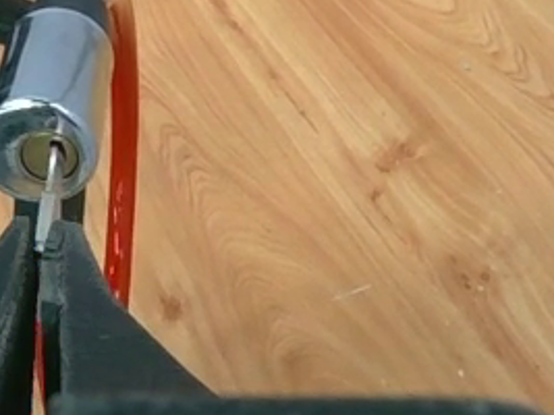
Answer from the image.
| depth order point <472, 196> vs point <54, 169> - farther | point <472, 196> |
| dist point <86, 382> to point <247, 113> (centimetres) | 53.2 |
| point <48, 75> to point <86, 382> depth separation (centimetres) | 8.7 |
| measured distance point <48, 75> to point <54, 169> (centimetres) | 1.9 |
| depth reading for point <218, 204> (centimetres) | 57.4 |
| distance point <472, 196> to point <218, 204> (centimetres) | 15.0 |
